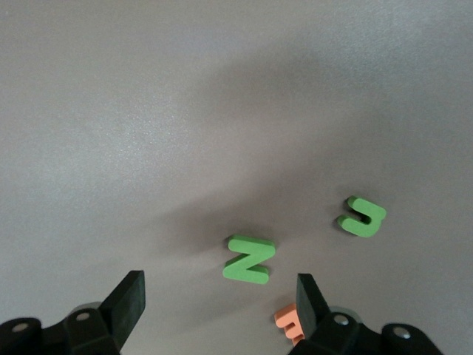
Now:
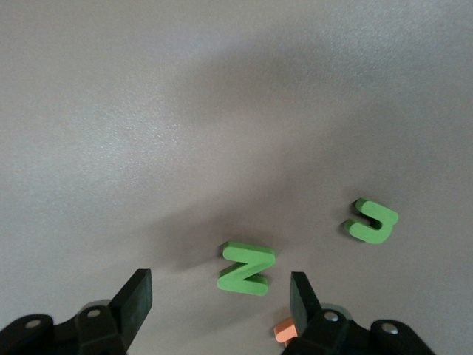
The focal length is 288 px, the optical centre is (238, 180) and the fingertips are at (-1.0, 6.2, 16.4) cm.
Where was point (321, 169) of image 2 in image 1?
[316, 170]
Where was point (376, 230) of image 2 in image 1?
[366, 225]
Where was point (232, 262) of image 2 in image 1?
[236, 253]
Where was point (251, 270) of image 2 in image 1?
[254, 260]
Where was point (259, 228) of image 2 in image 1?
[261, 222]
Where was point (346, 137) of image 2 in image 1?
[339, 141]
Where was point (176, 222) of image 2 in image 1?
[186, 218]
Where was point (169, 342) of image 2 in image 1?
[177, 327]
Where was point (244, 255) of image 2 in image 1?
[247, 247]
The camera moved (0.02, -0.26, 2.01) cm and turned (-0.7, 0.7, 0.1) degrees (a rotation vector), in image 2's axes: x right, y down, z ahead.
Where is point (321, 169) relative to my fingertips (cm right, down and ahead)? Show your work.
Same point in image 1: (316, 170)
Lens distortion: small
Corrected for the turn = (316, 170) rotated by (0.7, -0.7, -0.1) degrees = (312, 166)
Shift in x = 312 - 321 = -9 px, too small to triangulate
Estimated depth ~ 16.7 cm
Right of the camera = (x - centre x) * depth / focal length = (321 - 238) * 16.7 / 288 = 4.8 cm
Down from the camera = (y - centre y) * depth / focal length = (169 - 180) * 16.7 / 288 = -0.6 cm
Offset = (right, down, depth) - fingertips = (4.8, -0.6, 16.7) - (-1.0, 6.2, 16.4) = (5.8, -6.8, 0.3) cm
Between the fingers? no
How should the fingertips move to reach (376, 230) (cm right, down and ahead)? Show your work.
Same point in image 1: (366, 225)
Lens distortion: small
Corrected for the turn = (366, 225) rotated by (0.7, -0.7, -0.1) degrees = (362, 221)
Shift in x = 362 - 376 = -14 px
Pixels from centre = 362 - 238 = 124 px
Depth = (focal length * move right - pixels from centre * move ahead) / shift = (288 * 0.02 - 124 * 2.01) / (-14) = (5.76 - 249.24) / (-14) = -243.48 / (-14) = 17.4 cm
Right of the camera = (x - centre x) * depth / focal length = (376 - 238) * 17.4 / 288 = 8.3 cm
Down from the camera = (y - centre y) * depth / focal length = (230 - 180) * 17.4 / 288 = 3.0 cm
Offset = (right, down, depth) - fingertips = (8.3, 3.0, 17.4) - (-1.0, 6.2, 16.4) = (9.3, -3.2, 1.0) cm
Between the fingers? no
